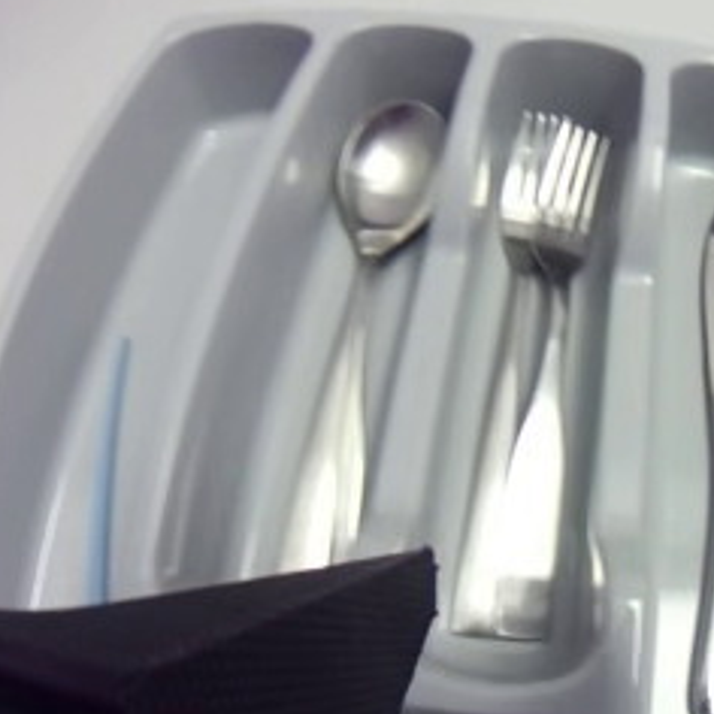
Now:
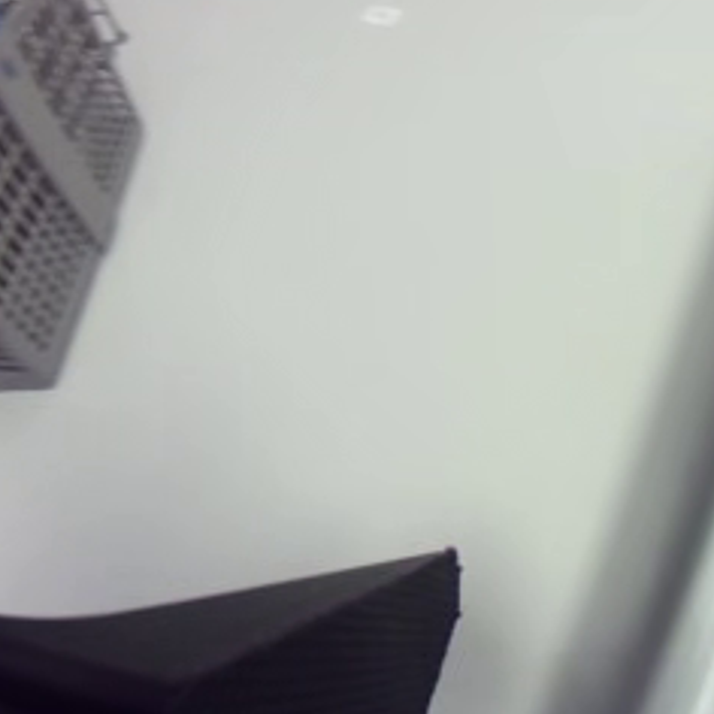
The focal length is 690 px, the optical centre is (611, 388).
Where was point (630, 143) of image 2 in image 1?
[39, 204]
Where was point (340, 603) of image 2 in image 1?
on the gripper
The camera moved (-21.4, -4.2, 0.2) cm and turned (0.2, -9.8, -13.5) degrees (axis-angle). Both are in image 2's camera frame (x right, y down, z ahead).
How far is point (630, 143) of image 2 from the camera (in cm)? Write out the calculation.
Match in image 1: (39, 204)
Lens distortion: too large to triangulate
Depth by eye ≈ 28.1 cm
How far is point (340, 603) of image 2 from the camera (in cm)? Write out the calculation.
Match in image 1: it moves with the camera, so can't triangulate
Depth by eye ≈ 7.6 cm
